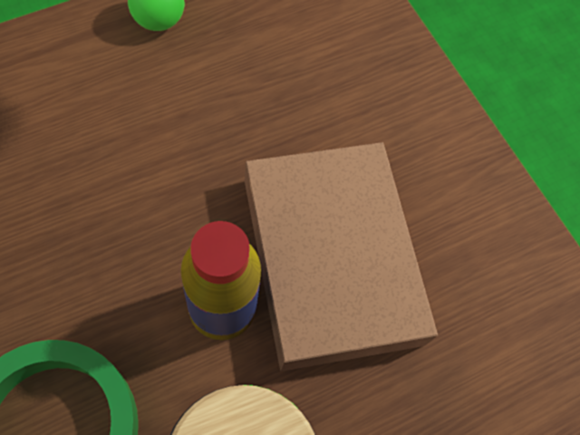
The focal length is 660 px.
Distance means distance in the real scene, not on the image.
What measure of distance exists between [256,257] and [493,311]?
183 millimetres

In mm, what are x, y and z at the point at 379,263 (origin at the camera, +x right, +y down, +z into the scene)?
(57, 29, 428)

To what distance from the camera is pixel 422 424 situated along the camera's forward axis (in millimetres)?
422

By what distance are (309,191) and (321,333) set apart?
9.5 centimetres

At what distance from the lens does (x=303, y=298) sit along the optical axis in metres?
0.414

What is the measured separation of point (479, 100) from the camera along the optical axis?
62.93 inches

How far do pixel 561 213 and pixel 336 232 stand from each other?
120.8cm

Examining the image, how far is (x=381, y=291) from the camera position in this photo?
421mm

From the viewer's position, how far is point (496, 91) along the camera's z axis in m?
1.613

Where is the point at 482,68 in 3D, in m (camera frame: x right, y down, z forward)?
(0.469, -0.363, 1.636)

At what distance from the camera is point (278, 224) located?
43.3cm

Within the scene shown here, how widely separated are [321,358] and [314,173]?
12.3cm

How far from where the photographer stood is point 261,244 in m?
0.427

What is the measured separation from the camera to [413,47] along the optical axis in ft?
1.761

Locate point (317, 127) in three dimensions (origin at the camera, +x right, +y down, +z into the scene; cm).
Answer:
(2.1, -6.8, 50.0)

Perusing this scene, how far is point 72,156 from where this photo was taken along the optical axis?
0.474m

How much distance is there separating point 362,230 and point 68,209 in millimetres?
203

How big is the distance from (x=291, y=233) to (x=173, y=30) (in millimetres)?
206
